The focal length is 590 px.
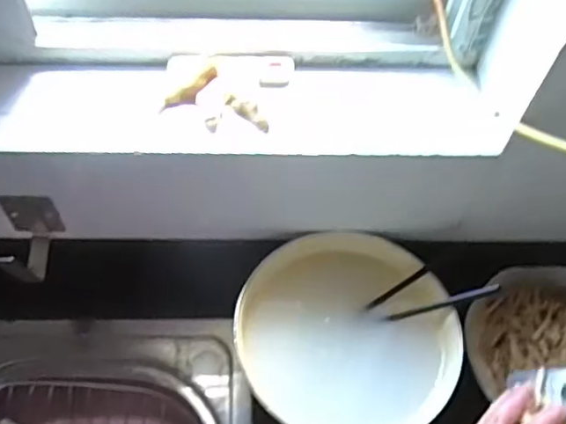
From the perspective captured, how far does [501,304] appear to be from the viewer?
2.088 ft

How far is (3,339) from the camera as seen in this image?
25.04 inches

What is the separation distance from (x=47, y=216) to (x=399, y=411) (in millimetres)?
371

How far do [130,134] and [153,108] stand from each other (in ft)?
0.098

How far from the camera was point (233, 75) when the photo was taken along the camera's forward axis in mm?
502

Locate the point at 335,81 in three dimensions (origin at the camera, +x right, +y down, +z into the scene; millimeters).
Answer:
(47, -118, 531)

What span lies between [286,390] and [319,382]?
3.2 centimetres

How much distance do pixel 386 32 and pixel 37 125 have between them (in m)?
0.324

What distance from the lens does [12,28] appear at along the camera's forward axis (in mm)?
490

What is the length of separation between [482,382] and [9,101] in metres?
0.513

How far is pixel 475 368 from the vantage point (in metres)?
0.598

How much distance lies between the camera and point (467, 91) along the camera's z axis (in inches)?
20.59

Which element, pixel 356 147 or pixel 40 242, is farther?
pixel 40 242

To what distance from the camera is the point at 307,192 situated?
643mm

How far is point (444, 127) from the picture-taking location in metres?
0.513

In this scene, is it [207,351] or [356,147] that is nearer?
[356,147]

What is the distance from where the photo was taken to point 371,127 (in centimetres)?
51.4

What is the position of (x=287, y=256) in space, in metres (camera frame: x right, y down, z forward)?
(0.004, 0.043, 0.574)

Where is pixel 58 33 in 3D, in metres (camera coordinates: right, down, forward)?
(-0.199, -0.158, 0.512)

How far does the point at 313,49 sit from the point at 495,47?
6.13 inches
